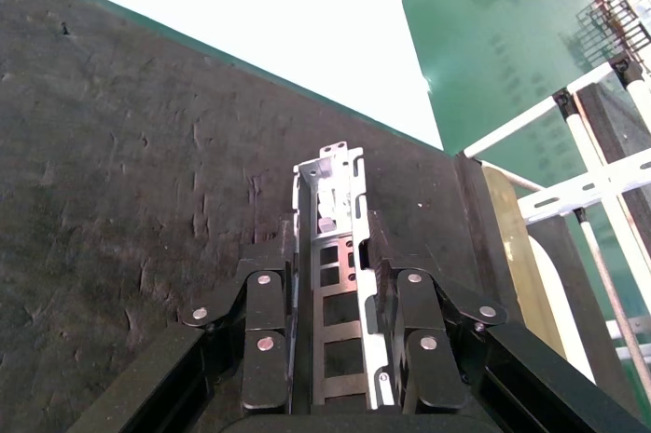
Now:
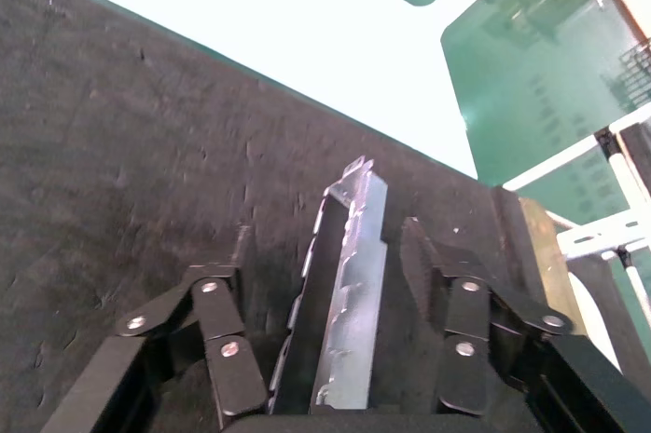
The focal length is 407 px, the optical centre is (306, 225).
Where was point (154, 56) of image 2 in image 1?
[79, 29]
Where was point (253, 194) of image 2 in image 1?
[203, 182]
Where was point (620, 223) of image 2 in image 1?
[577, 185]
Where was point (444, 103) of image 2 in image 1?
[406, 68]
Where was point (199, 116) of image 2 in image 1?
[136, 98]
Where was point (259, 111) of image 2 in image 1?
[206, 88]
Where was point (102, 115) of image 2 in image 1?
[19, 102]
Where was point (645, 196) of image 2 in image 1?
[599, 154]
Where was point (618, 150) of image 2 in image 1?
[575, 110]
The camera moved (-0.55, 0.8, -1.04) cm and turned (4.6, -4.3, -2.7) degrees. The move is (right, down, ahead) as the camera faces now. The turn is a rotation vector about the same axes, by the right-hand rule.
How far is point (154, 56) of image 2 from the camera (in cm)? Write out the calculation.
Match in image 1: (79, 29)
Lens distortion: small
With the camera's turn undone = (79, 29) rotated by (-4.6, 4.3, 2.7) degrees = (132, 65)
Parallax in x = 132 - 154 = -22 px
Pixels from centre = 132 - 306 = -174 px
Depth = (focal length · move right - pixels from centre · move ahead) / parallax = (407 · (-0.55) - (-174) · (-1.04)) / (-22) = (-223.85 - 180.96) / (-22) = -404.81 / (-22) = 18.4 cm
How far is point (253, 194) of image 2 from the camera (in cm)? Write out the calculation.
Match in image 1: (203, 182)
Lens distortion: small
With the camera's turn undone = (203, 182) rotated by (-4.6, 4.3, 2.7) degrees = (237, 211)
Parallax in y = 211 - 194 = 17 px
Pixels from centre = 211 - 225 = -14 px
Depth = (focal length · move down - pixels from centre · move ahead) / parallax = (407 · 0.8 - (-14) · (-1.04)) / 17 = (325.6 - 14.56) / 17 = 311.04 / 17 = 18.3 cm
